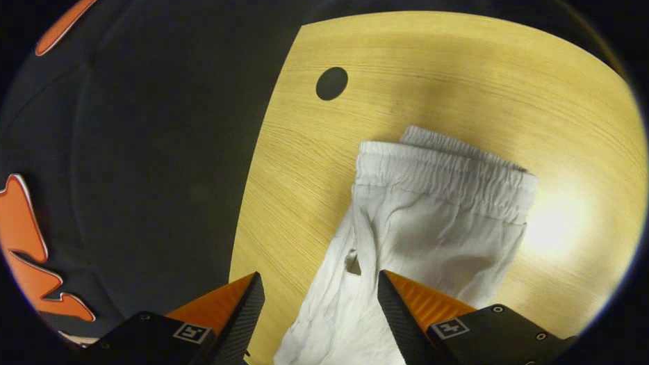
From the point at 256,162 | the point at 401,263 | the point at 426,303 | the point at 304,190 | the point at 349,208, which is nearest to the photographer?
the point at 426,303

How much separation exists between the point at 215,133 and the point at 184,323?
355mm

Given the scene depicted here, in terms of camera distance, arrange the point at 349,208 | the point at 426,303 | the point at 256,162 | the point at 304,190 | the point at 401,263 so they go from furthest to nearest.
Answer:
1. the point at 256,162
2. the point at 304,190
3. the point at 349,208
4. the point at 401,263
5. the point at 426,303

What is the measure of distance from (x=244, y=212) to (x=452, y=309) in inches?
16.31

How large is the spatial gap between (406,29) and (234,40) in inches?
11.31

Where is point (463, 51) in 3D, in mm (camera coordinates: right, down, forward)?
(152, -159, 163)

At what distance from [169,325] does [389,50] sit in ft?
1.127

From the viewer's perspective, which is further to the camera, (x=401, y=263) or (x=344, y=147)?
(x=344, y=147)

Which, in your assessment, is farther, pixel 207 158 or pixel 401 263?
pixel 207 158

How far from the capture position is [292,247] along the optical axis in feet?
1.042

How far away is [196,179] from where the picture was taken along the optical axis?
35.0 cm

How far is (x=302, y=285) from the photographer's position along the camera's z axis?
29.7cm

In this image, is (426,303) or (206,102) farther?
(206,102)

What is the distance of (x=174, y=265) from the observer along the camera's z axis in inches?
14.23

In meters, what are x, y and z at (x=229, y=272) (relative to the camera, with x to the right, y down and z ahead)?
(-0.237, 0.257, 0.482)

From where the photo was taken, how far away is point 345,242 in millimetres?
238

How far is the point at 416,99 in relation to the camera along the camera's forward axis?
205mm

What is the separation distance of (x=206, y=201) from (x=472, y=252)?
16.50 inches

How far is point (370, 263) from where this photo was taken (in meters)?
0.205

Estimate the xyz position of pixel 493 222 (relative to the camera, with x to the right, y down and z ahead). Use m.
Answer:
(0.138, 0.037, 0.141)

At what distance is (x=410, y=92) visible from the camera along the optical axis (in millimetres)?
209

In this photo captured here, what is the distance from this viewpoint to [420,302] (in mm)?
96

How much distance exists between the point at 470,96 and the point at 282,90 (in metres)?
0.311
